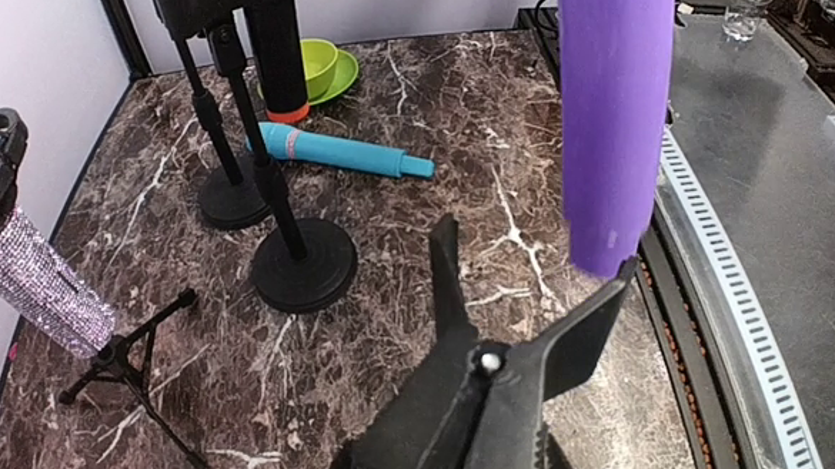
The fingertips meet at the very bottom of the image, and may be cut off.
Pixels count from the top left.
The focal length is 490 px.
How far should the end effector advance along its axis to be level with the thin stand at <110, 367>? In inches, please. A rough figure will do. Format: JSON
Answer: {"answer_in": 7}
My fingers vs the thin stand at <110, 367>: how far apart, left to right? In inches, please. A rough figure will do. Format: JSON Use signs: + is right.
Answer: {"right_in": -11}
